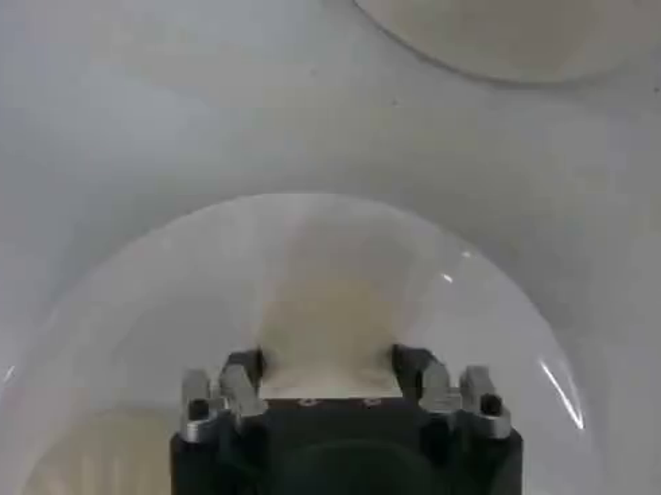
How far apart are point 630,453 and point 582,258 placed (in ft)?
0.385

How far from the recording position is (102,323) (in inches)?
8.04

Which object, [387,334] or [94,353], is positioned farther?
[387,334]

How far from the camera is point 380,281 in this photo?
0.769 feet

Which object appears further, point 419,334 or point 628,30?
point 628,30

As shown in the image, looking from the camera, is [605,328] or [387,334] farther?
[605,328]

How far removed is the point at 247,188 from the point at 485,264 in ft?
0.439

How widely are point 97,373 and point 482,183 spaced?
23.5 cm

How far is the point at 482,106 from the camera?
0.274m

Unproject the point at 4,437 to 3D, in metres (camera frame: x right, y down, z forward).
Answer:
(-0.149, 0.087, 0.189)

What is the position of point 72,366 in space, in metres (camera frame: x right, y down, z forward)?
(-0.123, 0.057, 0.201)

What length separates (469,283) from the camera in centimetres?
23.5

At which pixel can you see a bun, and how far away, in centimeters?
(326, 324), 23.0 centimeters

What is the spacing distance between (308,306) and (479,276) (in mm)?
91

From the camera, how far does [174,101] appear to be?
242 mm

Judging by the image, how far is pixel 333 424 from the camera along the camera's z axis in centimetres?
12.3

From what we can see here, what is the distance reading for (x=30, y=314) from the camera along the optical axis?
0.216 m

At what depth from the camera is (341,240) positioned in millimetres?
228
